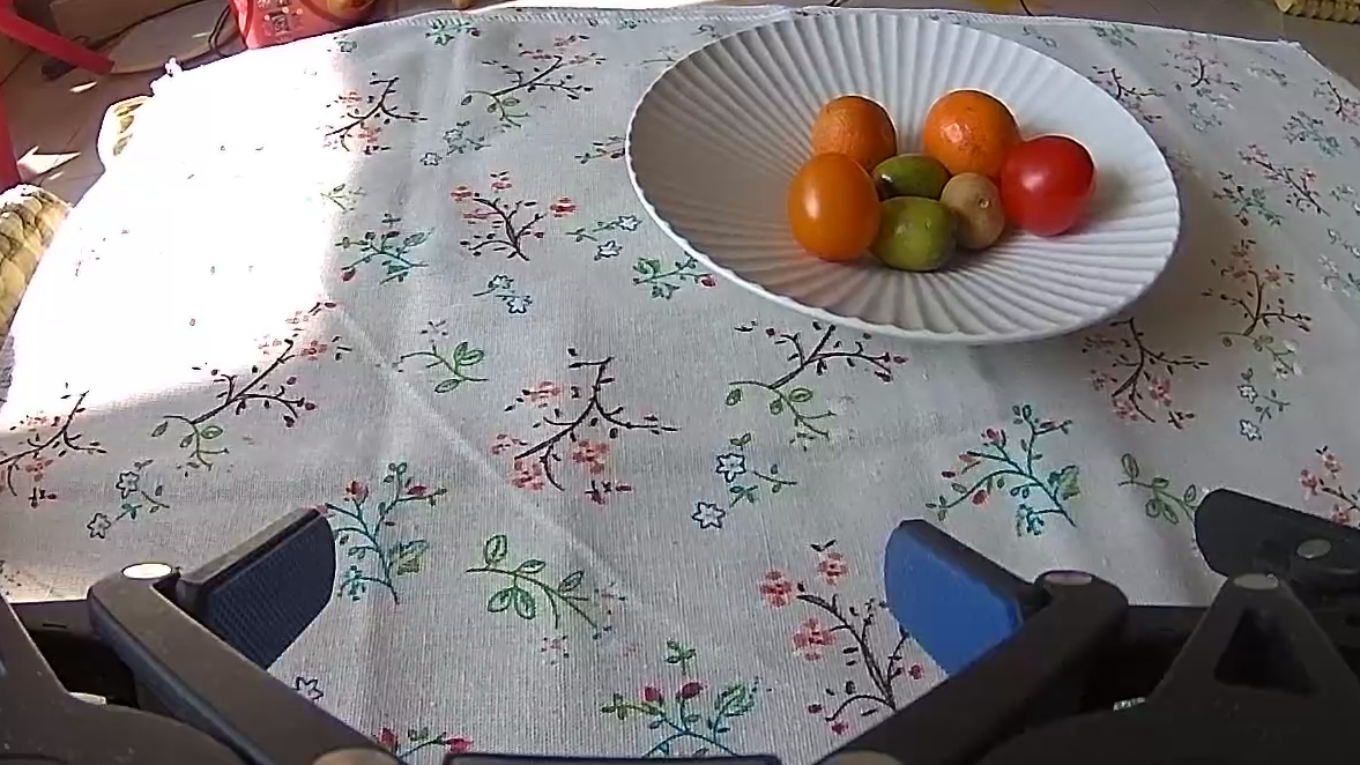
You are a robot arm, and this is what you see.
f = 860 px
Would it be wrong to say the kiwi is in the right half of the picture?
no
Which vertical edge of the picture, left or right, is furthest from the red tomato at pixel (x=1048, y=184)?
left
